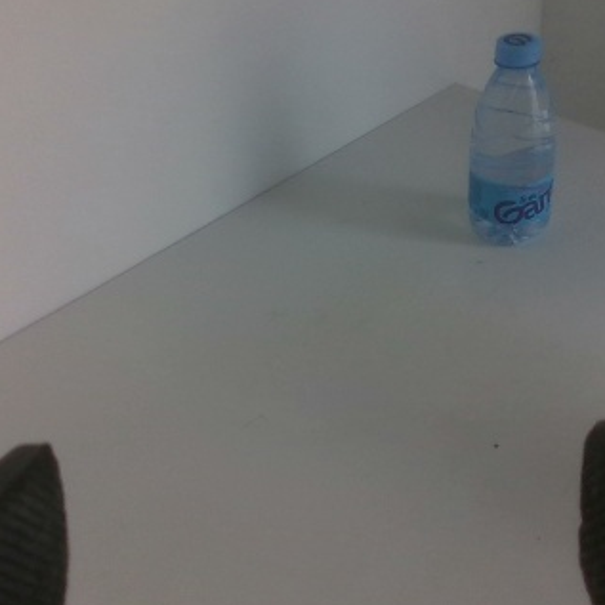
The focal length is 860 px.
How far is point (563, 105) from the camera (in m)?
1.011
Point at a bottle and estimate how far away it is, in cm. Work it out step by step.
Position in the image: (512, 132)
Edges: (508, 245), (517, 33)
Span in pixels = sqrt((517 - 508)**2 + (245 - 33)**2) = 212 px
Physical span ~ 16.0 cm
Depth = focal length * physical span / span in pixels = 860 * 16.0 / 212 = 64.9 cm
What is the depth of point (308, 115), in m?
0.785
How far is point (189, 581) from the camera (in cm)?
49.2
